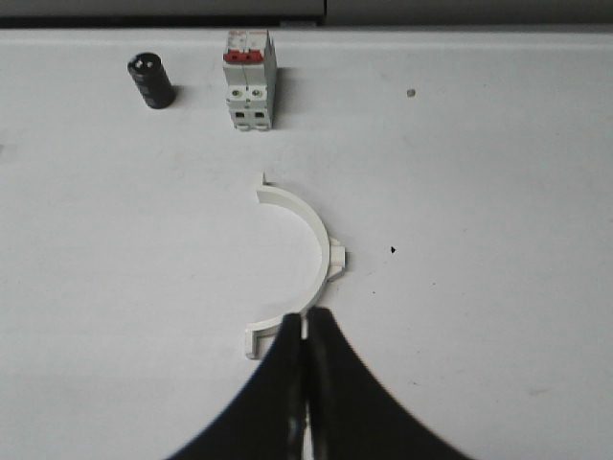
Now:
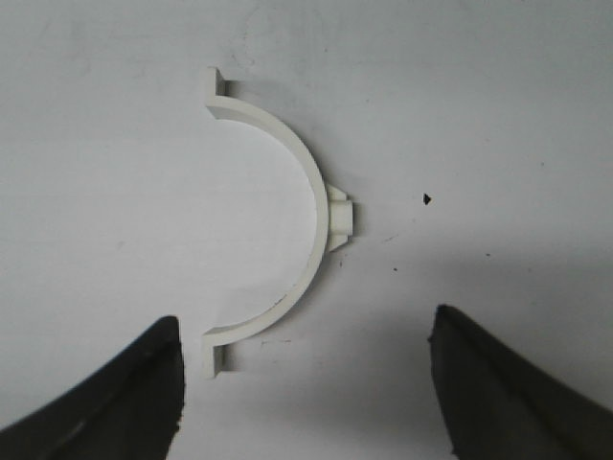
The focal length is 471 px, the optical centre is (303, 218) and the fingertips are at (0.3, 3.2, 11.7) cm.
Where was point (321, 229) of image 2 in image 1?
[324, 265]
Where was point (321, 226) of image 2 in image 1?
[324, 264]
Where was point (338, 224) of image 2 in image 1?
[335, 258]
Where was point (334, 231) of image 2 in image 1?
[333, 263]
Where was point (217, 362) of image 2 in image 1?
[254, 344]
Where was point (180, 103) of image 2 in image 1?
[238, 193]
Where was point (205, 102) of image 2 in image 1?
[256, 188]
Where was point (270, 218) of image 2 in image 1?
[291, 261]
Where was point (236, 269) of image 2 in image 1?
[266, 292]
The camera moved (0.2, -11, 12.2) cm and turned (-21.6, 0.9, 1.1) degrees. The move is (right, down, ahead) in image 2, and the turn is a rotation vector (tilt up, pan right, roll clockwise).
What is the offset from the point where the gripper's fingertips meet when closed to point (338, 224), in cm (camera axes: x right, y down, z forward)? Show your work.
Match in image 1: (335, 258)
Lens distortion: small
Without the rotation = (335, 258) rotated by (21.6, -0.9, -1.1) degrees = (328, 76)
Disparity in y = 76 - 224 = -148 px
Pixels from centre = 76 - 218 = -142 px
Depth = (focal length * move down - pixels from centre * move ahead) / disparity = (471 * (-11) - (-142) * 12.2) / (-148) = (-5181 - (-1732.4)) / (-148) = -3448.6 / (-148) = 23.3 cm
Right of the camera = (x - centre x) * depth / focal length = (338 - 303) * 23.3 / 471 = 1.7 cm
Down from the camera = (y - centre y) * depth / focal length = (224 - 218) * 23.3 / 471 = 0.3 cm
Offset = (right, down, depth) - fingertips = (1.7, 0.3, 23.3) - (0.3, 3.2, 11.7) = (1.4, -2.9, 11.6) cm
Between the fingers? no
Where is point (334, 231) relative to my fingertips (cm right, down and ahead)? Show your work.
Match in image 1: (333, 263)
Lens distortion: small
Without the rotation = (333, 263) rotated by (21.6, -0.9, -1.1) degrees = (326, 81)
Disparity in y = 81 - 231 = -150 px
Pixels from centre = 81 - 218 = -137 px
Depth = (focal length * move down - pixels from centre * move ahead) / disparity = (471 * (-11) - (-137) * 12.2) / (-150) = (-5181 - (-1671.4)) / (-150) = -3509.6 / (-150) = 23.4 cm
Right of the camera = (x - centre x) * depth / focal length = (334 - 303) * 23.4 / 471 = 1.5 cm
Down from the camera = (y - centre y) * depth / focal length = (231 - 218) * 23.4 / 471 = 0.6 cm
Offset = (right, down, depth) - fingertips = (1.5, 0.6, 23.4) - (0.3, 3.2, 11.7) = (1.2, -2.6, 11.7) cm
Between the fingers? no
